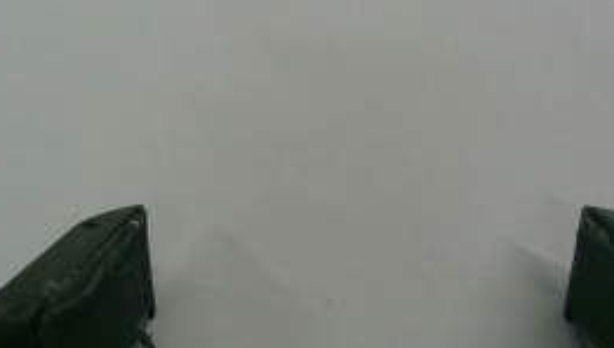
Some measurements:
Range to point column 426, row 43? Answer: Looks like 141 millimeters.
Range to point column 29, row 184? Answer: Looks like 120 millimeters.
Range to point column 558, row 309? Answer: Looks like 105 millimeters.
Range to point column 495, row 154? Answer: Looks like 124 millimeters.
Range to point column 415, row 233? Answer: Looks like 114 millimeters.
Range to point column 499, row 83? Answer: Looks like 134 millimeters.
